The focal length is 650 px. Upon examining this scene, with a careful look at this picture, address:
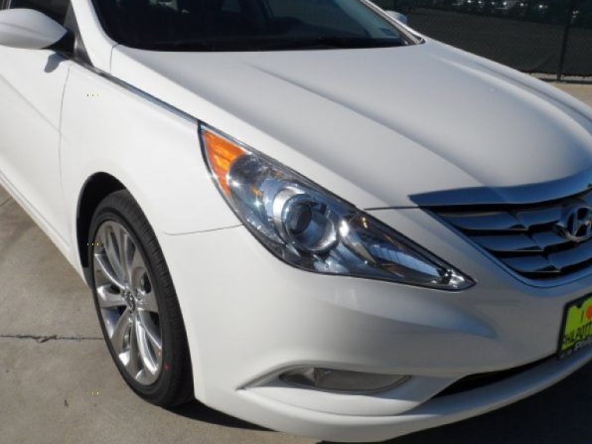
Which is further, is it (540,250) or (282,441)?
(282,441)

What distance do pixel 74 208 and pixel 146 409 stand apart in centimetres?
78

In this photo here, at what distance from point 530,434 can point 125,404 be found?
54.7 inches

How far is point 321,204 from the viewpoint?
1.69m

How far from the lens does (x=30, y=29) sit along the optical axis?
247cm

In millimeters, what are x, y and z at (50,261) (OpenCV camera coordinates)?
(-1247, 200, 3312)

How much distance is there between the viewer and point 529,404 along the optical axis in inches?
94.0

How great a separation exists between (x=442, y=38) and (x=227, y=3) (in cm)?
770

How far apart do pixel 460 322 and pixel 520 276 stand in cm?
24

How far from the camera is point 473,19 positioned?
32.3 feet

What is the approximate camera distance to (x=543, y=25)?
979 cm

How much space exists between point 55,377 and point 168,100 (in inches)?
45.1

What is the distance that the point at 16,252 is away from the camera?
340 centimetres

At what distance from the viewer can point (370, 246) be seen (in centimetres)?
166

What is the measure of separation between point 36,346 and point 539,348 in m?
1.88

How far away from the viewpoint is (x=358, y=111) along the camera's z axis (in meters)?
2.06

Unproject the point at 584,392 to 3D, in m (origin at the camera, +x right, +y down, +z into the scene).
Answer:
(1.07, 0.63, 2.47)

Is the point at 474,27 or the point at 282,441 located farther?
the point at 474,27

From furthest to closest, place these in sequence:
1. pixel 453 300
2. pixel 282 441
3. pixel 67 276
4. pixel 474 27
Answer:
pixel 474 27
pixel 67 276
pixel 282 441
pixel 453 300

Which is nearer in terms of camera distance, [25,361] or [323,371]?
[323,371]

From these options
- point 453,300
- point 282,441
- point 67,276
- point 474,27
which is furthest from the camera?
point 474,27

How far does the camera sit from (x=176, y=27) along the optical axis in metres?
2.64

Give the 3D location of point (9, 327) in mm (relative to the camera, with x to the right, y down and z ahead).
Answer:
(-1194, 438, 2730)
